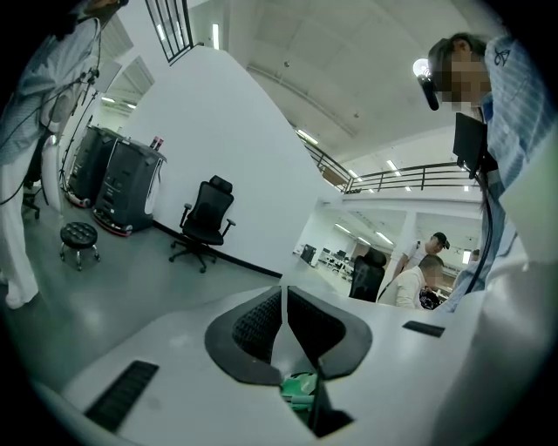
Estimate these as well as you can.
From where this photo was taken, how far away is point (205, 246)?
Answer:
Roughly 174.4 centimeters from the viewpoint.
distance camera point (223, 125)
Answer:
Maybe 160.8 centimeters.
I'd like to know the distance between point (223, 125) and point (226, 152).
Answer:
About 43.4 centimeters, straight-line.
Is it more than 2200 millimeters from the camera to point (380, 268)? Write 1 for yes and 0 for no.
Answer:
0
